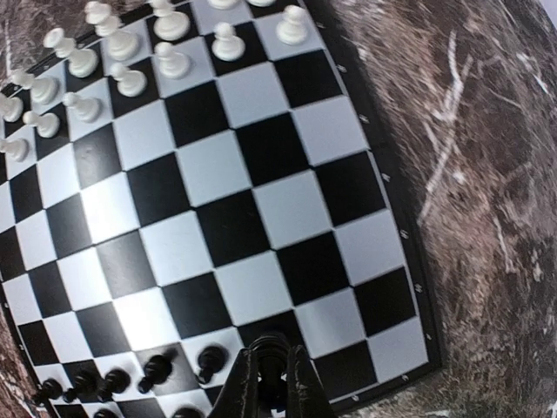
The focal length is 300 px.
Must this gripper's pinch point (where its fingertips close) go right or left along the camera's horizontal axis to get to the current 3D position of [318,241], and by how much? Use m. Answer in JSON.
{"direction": "right", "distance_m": 0.023}

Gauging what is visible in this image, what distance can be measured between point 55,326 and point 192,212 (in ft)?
0.398

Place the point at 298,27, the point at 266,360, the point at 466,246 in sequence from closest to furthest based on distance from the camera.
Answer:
the point at 266,360, the point at 298,27, the point at 466,246

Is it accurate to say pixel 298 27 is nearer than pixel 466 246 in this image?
Yes

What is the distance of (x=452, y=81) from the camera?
0.545ft

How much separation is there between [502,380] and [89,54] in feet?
1.225

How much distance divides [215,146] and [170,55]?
0.054 m

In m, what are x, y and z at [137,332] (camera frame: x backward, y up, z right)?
(-0.145, -0.068, -0.073)

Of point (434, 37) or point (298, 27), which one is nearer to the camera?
point (298, 27)

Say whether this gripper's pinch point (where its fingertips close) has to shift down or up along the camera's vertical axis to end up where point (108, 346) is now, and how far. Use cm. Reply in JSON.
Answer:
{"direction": "down", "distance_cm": 2.8}

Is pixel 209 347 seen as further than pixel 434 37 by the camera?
No

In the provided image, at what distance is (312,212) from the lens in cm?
14.7

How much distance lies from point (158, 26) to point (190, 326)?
168 millimetres

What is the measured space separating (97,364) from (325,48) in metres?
0.231

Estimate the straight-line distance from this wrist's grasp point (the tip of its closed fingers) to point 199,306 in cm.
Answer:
6.4

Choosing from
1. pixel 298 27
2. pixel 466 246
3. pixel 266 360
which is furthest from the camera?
pixel 466 246

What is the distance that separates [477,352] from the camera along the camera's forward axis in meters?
0.160

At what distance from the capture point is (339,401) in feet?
0.472

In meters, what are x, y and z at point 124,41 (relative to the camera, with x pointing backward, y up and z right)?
(-0.140, 0.097, -0.084)

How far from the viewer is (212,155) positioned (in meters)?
0.148

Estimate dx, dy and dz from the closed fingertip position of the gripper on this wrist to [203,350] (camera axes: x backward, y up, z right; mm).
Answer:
(-51, -23, -36)

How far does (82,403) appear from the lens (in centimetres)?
14.3

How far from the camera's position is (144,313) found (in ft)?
0.476

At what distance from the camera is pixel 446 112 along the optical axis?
0.543ft

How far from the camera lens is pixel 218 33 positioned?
129 millimetres

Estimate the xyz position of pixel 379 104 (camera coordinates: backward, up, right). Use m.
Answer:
(-0.166, 0.064, 0.066)
